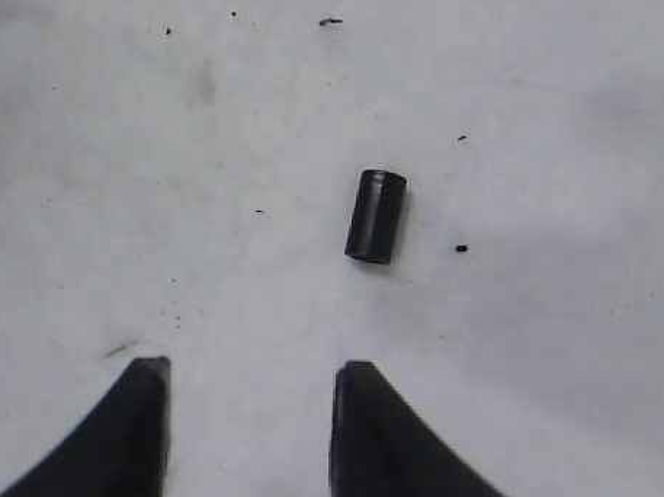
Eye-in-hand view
(1) Can you estimate how long the loose sleeve is? In m, please. Tell me briefly.
Solution: Taking its longest dimension, the loose sleeve measures about 0.036 metres.
(2) the loose sleeve how wide
In m, please. Tell me briefly.
Solution: To fit around the loose sleeve, the fingers should spread 0.019 metres.
